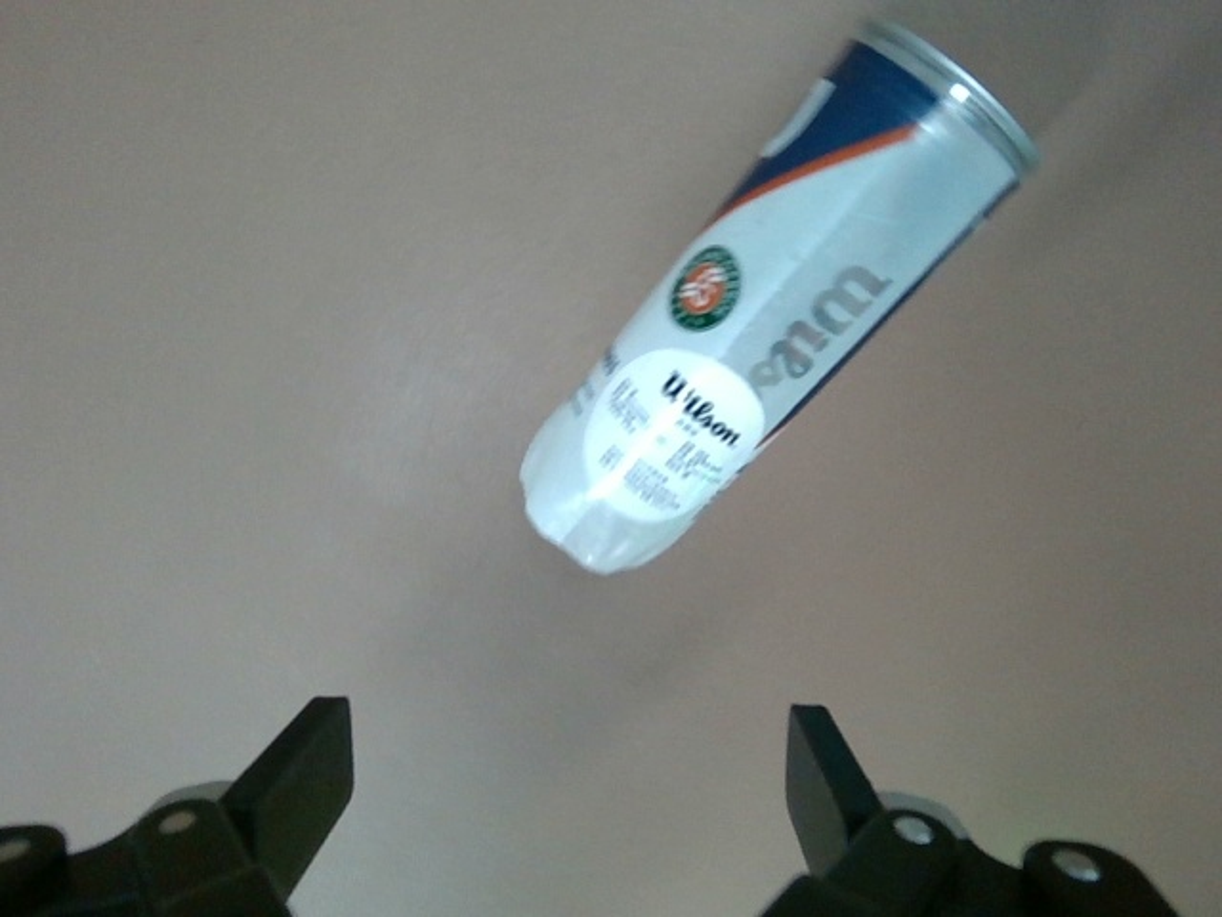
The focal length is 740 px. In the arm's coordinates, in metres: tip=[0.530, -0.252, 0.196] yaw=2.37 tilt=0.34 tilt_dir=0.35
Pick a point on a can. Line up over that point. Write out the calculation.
Can: pixel (898, 153)
Spot straight below the gripper: (639, 502)
Gap right in the image ≈ 0.079 m
Gap up in the image ≈ 0.121 m
Image right, in the arm's axes = (cos(yaw), sin(yaw)) = (cos(2.37), sin(2.37)) = (-0.717, 0.697)
Image up, in the arm's axes = (-sin(yaw), cos(yaw)) = (-0.697, -0.717)
Move = gap right × image right + gap up × image up = 0.079 × (-0.717, 0.697) + 0.121 × (-0.697, -0.717) = (-0.141, -0.032) m
Target = tip + move = (0.530, -0.252) + (-0.141, -0.032) = (0.389, -0.284) m
Length of the move = √((-0.141)² + (-0.032)²) = 0.145 m
Lined up to begin with (within 0.02 m)? 0.145 ≥ 0.02, so no
